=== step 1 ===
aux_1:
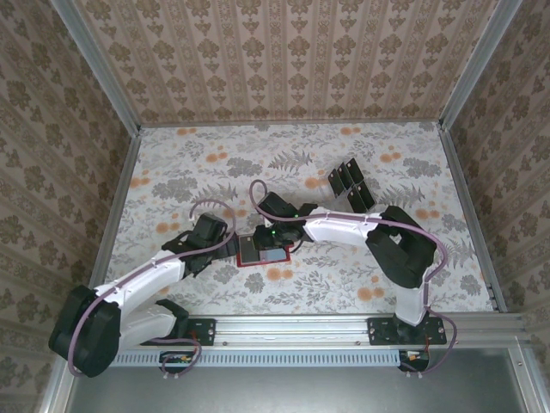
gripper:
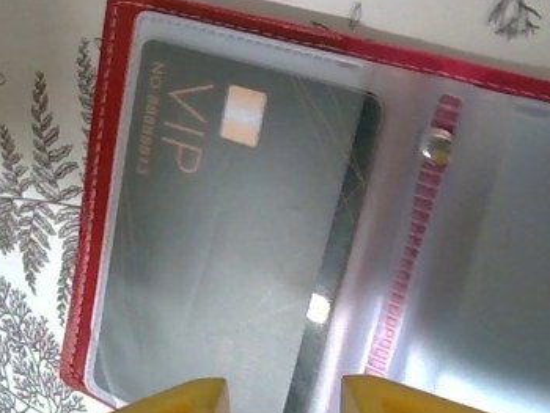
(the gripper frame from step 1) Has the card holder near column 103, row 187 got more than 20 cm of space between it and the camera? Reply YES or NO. NO
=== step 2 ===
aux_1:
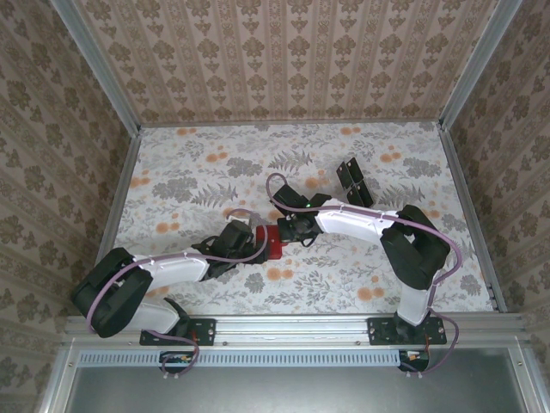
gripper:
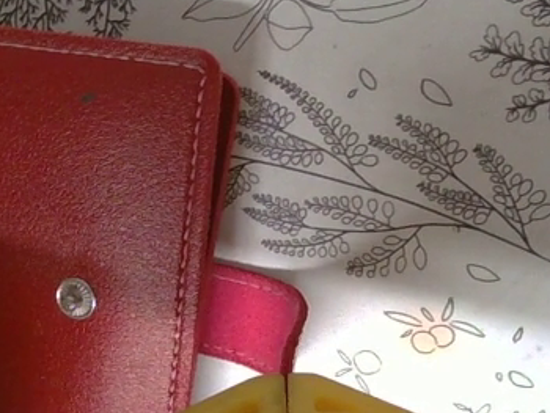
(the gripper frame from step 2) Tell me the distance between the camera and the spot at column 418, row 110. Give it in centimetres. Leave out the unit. 11.8
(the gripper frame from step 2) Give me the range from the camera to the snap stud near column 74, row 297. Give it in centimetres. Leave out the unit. 12.4
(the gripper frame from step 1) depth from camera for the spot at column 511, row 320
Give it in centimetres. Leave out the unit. 11.1
